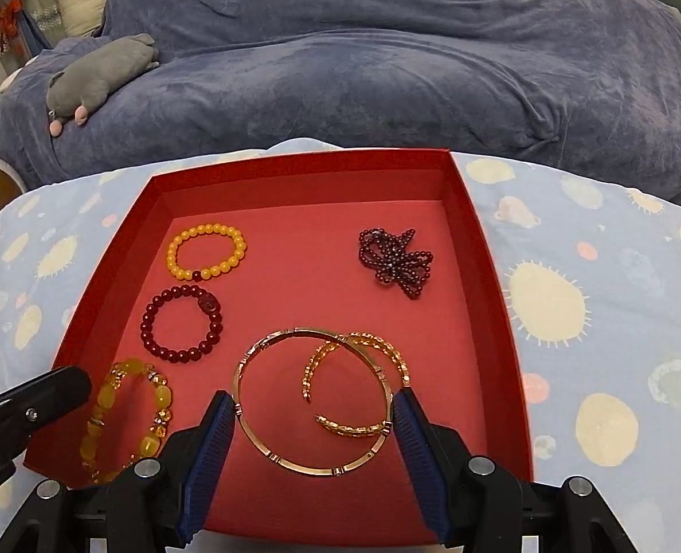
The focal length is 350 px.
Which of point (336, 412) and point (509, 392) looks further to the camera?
point (336, 412)

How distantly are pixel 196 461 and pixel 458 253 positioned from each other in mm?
203

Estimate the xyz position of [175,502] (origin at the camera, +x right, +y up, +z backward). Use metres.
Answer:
(-0.036, -0.050, -0.061)

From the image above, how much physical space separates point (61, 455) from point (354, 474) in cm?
16.6

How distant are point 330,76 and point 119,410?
715 millimetres

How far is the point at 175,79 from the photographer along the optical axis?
2.563ft

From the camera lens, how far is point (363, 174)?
261 millimetres

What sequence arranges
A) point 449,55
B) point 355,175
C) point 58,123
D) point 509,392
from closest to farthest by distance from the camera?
point 509,392, point 355,175, point 449,55, point 58,123

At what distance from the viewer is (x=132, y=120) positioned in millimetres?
735

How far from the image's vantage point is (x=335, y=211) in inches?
10.81

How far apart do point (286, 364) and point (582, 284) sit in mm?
212

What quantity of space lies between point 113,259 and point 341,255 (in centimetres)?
16.1

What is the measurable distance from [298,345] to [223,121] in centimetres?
68.7

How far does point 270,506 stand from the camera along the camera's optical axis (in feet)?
0.469

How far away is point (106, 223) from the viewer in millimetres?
312

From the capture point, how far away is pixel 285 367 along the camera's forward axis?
0.638ft

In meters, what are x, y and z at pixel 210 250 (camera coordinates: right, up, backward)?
(-0.100, 0.021, -0.261)

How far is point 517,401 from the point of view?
12.6cm

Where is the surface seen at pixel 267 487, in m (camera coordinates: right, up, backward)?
(-0.035, -0.103, -0.150)

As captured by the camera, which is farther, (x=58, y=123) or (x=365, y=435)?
(x=58, y=123)

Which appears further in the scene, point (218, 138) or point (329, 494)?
point (218, 138)

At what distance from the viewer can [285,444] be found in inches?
6.48

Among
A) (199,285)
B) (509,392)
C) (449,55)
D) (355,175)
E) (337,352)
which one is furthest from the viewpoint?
(449,55)
